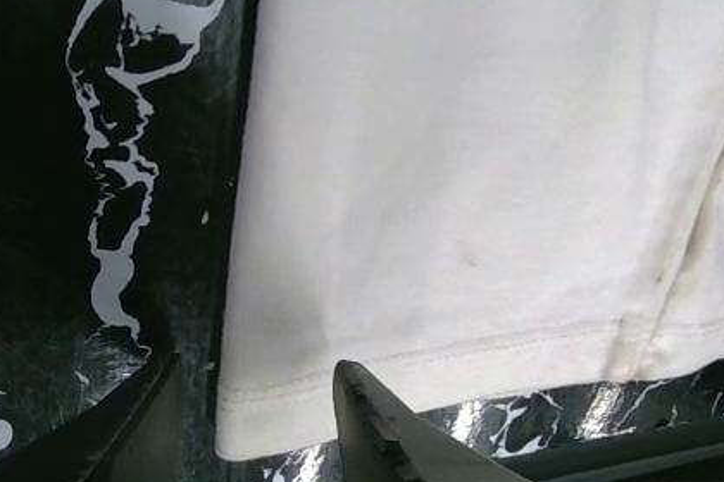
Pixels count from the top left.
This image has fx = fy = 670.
Along the gripper's pointing direction, the cloth seen at (530, 164) lies ahead of the fingertips by 4.6 cm.
Relative to my fingers, the cloth seen at (530, 164) is on my right.
